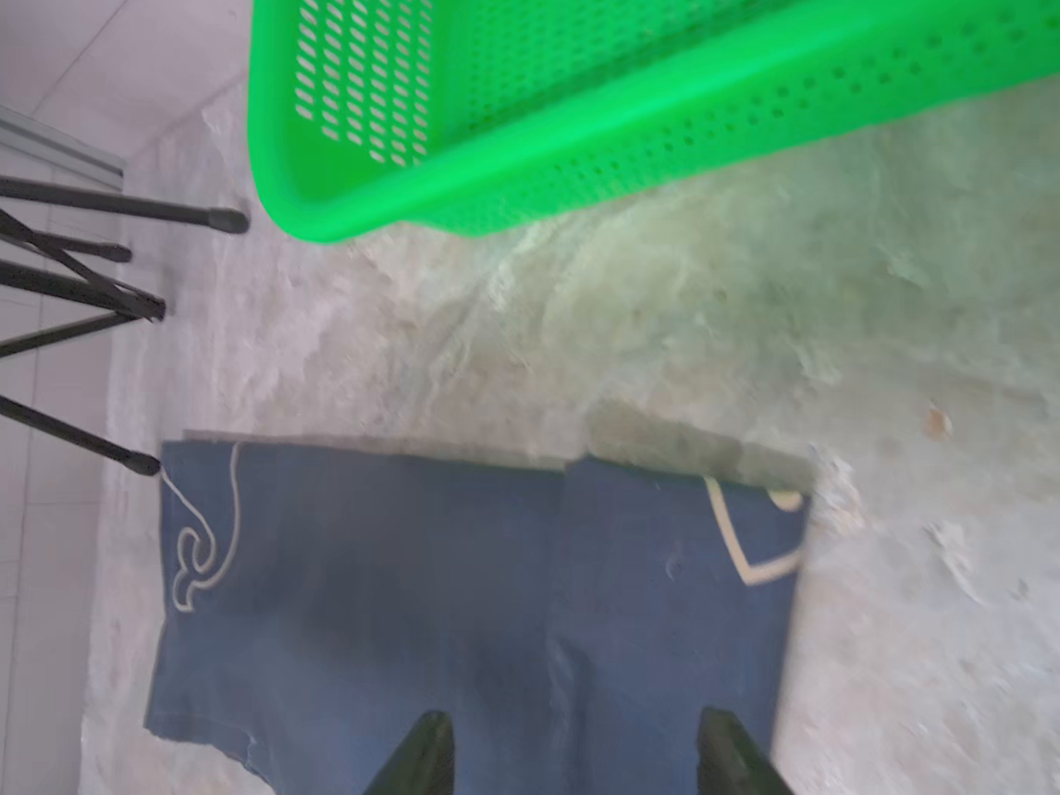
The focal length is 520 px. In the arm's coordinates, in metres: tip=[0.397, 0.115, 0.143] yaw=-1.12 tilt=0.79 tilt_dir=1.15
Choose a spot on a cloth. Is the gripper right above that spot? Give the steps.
Cloth: at (390, 588)
Spot straight below the gripper: (759, 601)
Gap right in the picture ≈ -0.226 m
Gap up in the picture ≈ -0.019 m, ignoring height (the point only appears above the landing spot because of the viewpoint)
Picture right, in the arm's axes = (cos(yaw), sin(yaw)) = (cos(-1.12), sin(-1.12)) = (0.436, -0.900)
Picture up, in the arm's axes = (-sin(yaw), cos(yaw)) = (0.900, 0.436)
Move = gap right * picture right + gap up * picture up = -0.226 * (0.436, -0.900) + (-0.019) * (0.900, 0.436) = (-0.116, 0.195) m
New position = tip + move = (0.397, 0.115) + (-0.116, 0.195) = (0.281, 0.310) m
Length of the move = sqrt((-0.116)^2 + 0.195^2) = 0.227 m
Lined up (within 0.02 m)? 0.227 >= 0.02, so no
